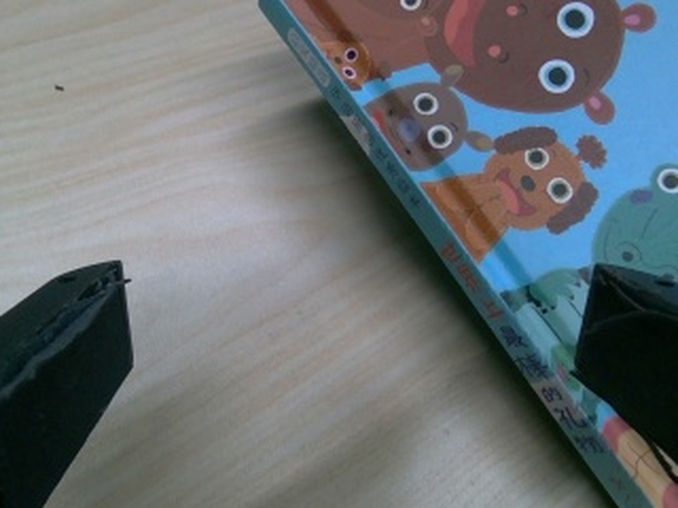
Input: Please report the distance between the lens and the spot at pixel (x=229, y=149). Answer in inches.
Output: around 6 inches
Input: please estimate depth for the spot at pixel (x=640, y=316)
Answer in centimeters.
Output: around 7 centimeters
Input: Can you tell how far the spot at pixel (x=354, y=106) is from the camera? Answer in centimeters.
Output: around 13 centimeters
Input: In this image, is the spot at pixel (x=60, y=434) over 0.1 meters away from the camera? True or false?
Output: false
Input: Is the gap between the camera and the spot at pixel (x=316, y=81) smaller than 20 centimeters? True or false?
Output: true
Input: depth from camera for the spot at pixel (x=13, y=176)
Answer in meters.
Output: around 0.12 meters
